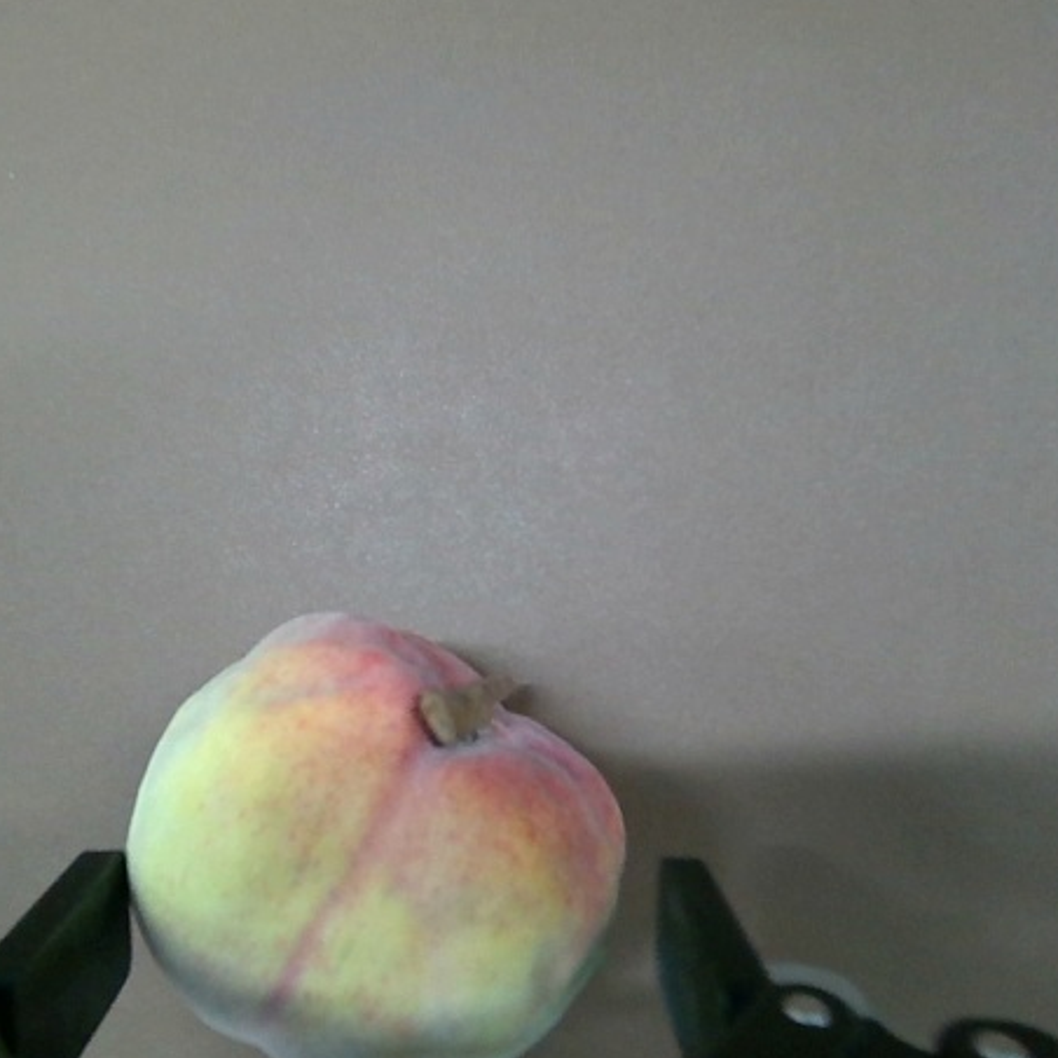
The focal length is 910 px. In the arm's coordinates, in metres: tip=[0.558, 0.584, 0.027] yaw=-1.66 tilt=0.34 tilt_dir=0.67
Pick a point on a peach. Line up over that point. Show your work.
Peach: at (375, 853)
Spot straight below the gripper: (402, 878)
Offset right in the image ≈ 0.008 m (as if seen from straight overhead; perspective puts the point's pixel left of the landing spot)
Offset up in the image ≈ 0.013 m
Image right, in the arm's axes = (cos(yaw), sin(yaw)) = (cos(-1.66), sin(-1.66)) = (-0.089, -0.996)
Image up, in the arm's axes = (-sin(yaw), cos(yaw)) = (0.996, -0.089)
Move = offset right × image right + offset up × image up = 0.008 × (-0.089, -0.996) + 0.013 × (0.996, -0.089) = (0.012, -0.009) m
Goal = tip + move = (0.558, 0.584) + (0.012, -0.009) = (0.570, 0.575) m
Distance to move = √(0.012² + (-0.009)²) = 0.015 m
Lined up already (within 0.02 m)? 0.015 < 0.02, so yes
